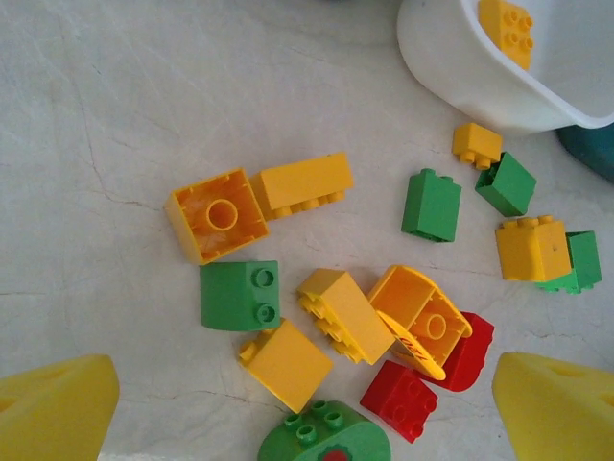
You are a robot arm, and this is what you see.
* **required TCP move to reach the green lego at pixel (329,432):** 1 centimeter to the right, 10 centimeters down, 5 centimeters forward
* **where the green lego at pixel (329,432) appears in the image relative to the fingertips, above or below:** below
